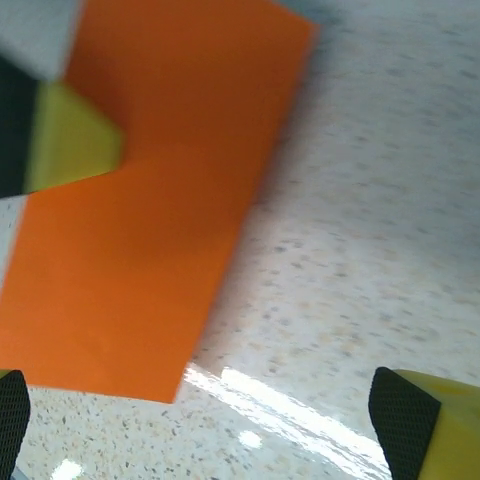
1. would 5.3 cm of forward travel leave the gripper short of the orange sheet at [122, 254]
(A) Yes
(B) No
A
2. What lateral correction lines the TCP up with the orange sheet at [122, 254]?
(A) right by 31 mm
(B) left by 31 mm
B
